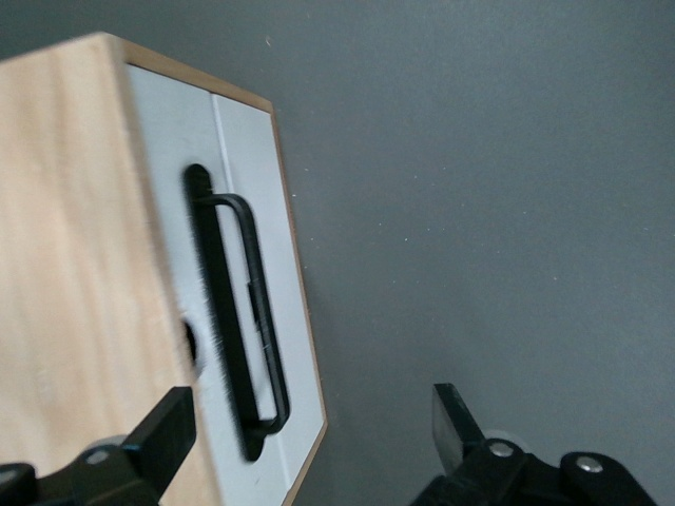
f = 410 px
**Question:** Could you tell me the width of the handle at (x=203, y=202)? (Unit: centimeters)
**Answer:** Roughly 3.5 centimeters

